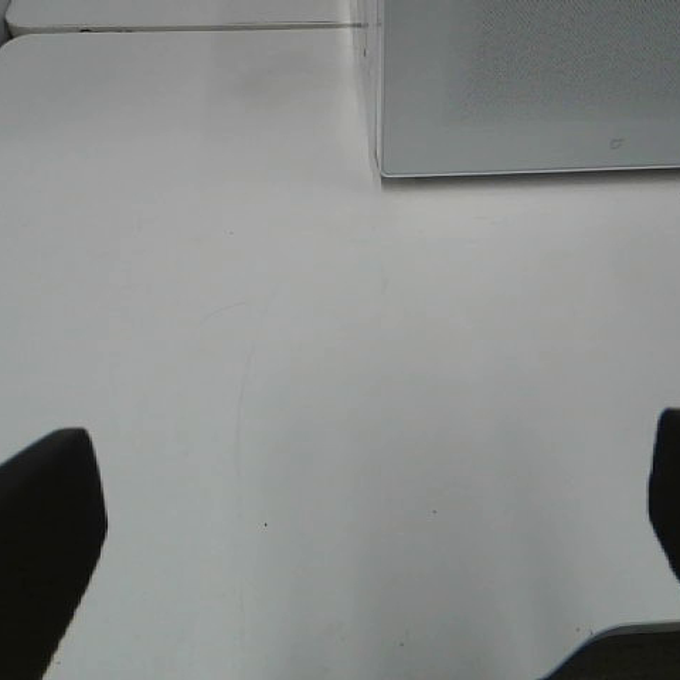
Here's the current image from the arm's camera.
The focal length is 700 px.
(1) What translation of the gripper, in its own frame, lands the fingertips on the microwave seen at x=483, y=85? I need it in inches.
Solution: Approximately 3.1 inches to the right, 1.8 inches up and 16.0 inches forward.
